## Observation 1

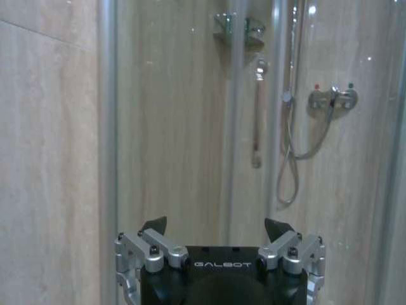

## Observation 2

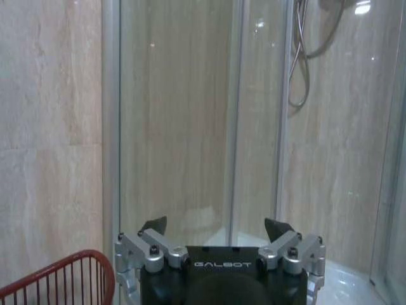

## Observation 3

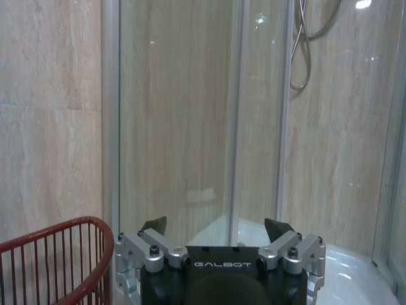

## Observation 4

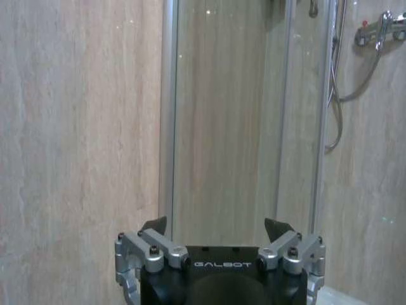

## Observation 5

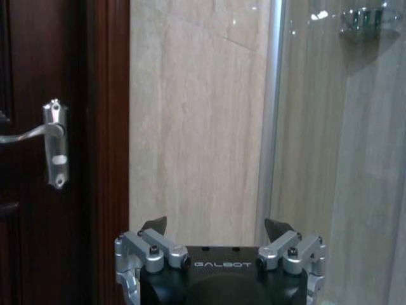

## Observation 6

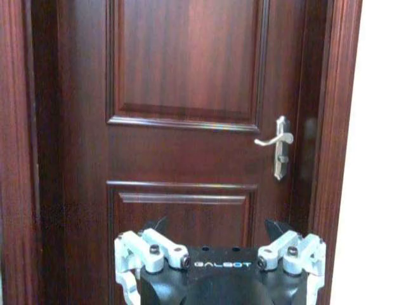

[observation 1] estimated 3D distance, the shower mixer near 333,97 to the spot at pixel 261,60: 36.3 cm
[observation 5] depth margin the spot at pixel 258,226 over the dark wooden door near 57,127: 34.4 cm
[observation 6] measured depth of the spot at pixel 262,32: 56.8 cm
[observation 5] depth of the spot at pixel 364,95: 100.3 cm
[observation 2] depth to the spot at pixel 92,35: 50.0 cm
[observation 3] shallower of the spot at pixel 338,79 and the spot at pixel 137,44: The spot at pixel 137,44
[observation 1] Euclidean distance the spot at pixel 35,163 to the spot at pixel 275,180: 98.7 cm
